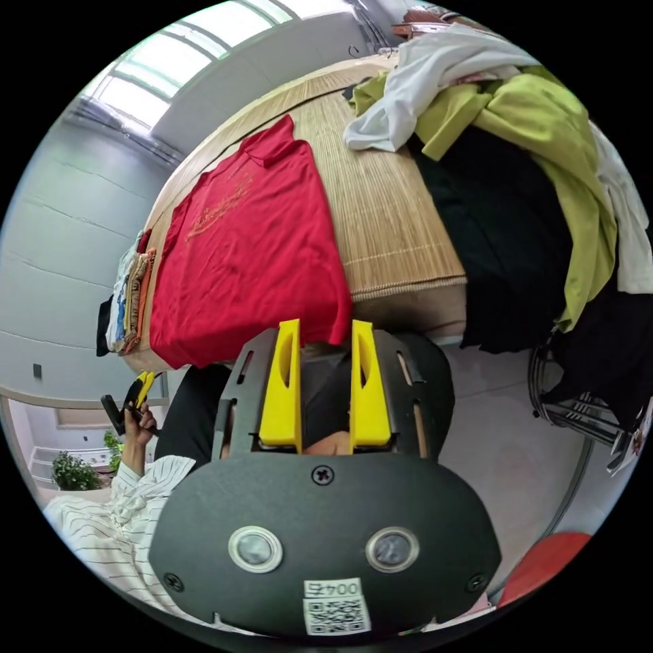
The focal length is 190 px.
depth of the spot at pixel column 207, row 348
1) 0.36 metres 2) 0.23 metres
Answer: 1
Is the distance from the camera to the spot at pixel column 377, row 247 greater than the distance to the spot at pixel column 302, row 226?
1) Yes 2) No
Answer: 2
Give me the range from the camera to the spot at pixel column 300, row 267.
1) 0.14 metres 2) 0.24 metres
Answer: 2
